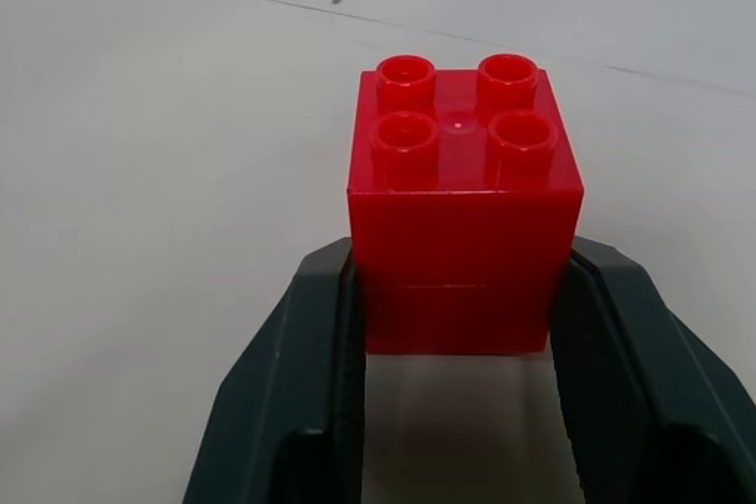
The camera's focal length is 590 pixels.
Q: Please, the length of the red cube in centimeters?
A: 4.6
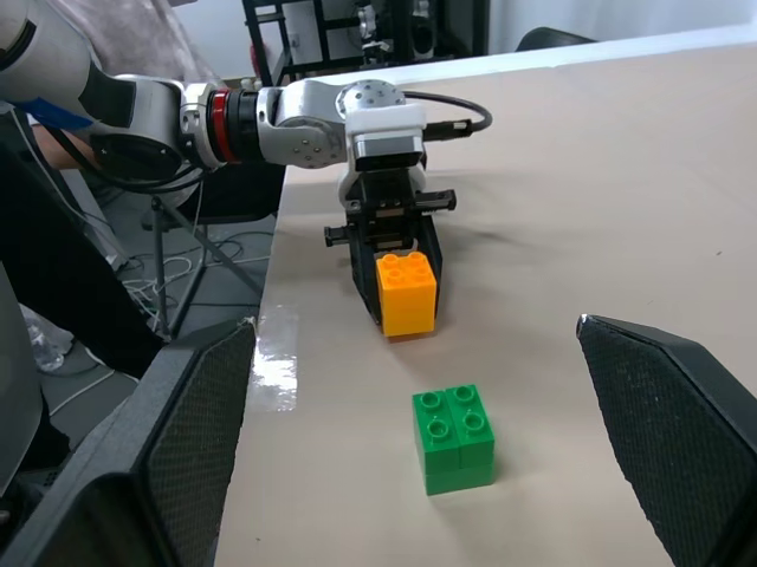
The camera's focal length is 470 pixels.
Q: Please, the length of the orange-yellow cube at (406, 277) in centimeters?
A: 4.6
